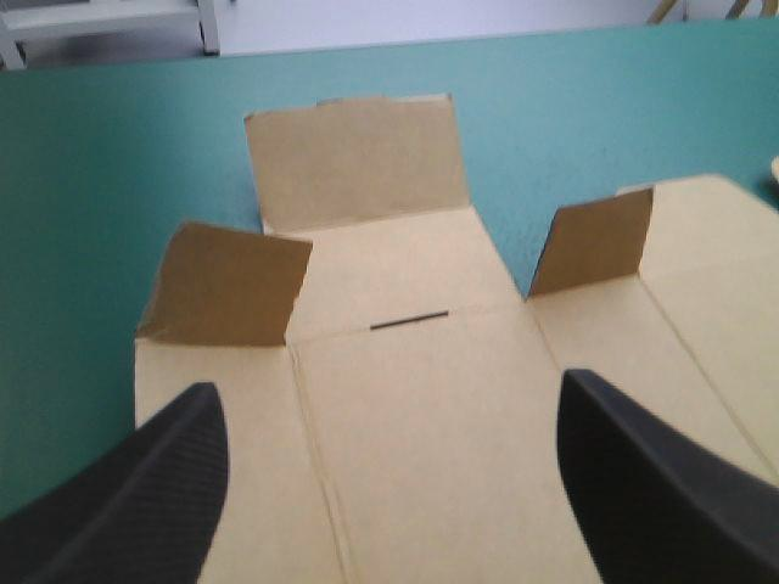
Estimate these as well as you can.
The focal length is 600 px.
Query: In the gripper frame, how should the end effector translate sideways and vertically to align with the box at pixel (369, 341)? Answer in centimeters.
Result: left: 1.0, down: 13.5
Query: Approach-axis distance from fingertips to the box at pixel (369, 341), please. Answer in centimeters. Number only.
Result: 28.3
